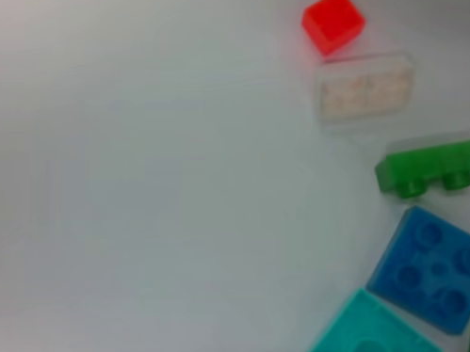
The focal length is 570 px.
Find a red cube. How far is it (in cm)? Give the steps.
Position in the image: (332, 21)
Endpoints: (316, 2), (348, 43)
Apparent size = √((348 - 316)² + (43 - 2)²) = 52 px
Real size ≈ 1.8 cm
Distance = focal length × real size / apparent size = 570 × 1.8 / 52 = 19.7 cm
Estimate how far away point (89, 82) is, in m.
0.208
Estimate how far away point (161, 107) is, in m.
0.206
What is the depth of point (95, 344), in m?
0.190
